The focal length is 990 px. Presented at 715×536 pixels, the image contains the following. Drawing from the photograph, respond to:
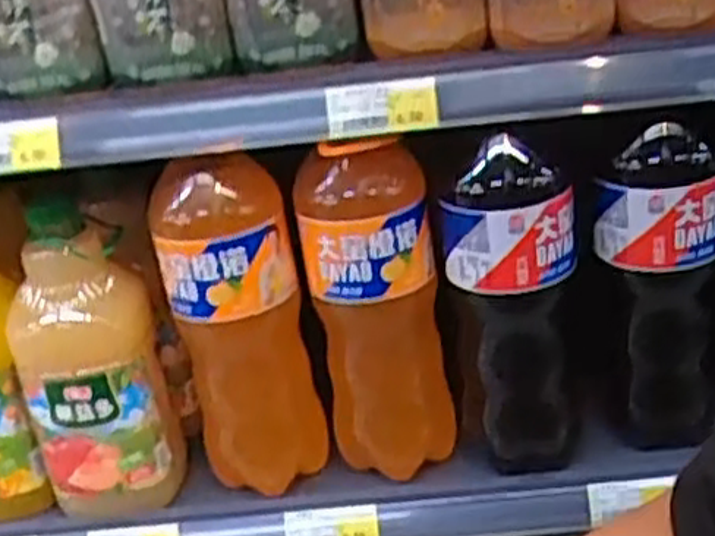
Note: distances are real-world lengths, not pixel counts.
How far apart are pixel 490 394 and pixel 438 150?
22.8 centimetres

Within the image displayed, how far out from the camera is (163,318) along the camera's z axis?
94.0cm

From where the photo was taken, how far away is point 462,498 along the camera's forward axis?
868 millimetres

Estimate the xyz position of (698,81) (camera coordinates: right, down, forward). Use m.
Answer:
(0.246, -0.135, 0.704)

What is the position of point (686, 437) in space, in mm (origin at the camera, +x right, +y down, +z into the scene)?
(308, 159, 907)

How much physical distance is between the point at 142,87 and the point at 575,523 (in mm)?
515

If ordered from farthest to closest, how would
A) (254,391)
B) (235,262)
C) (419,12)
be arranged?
1. (254,391)
2. (235,262)
3. (419,12)

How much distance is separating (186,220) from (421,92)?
8.76 inches

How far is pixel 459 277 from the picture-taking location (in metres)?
0.786

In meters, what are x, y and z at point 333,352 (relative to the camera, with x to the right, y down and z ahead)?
(-0.021, 0.073, 0.859)

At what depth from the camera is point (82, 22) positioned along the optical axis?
0.758 meters

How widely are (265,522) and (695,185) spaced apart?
1.570ft

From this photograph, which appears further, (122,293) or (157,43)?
(122,293)

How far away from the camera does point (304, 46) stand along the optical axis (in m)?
0.738

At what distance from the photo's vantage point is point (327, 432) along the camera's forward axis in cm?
91.9

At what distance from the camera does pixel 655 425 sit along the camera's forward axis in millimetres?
889

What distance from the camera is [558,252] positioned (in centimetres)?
77.5

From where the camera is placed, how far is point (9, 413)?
0.898 metres

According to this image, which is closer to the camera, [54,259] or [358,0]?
[358,0]

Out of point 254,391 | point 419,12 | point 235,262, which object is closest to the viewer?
point 419,12

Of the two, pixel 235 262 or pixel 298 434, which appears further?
pixel 298 434

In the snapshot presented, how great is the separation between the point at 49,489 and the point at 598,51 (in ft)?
2.051

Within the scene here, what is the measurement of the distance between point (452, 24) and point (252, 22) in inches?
5.83
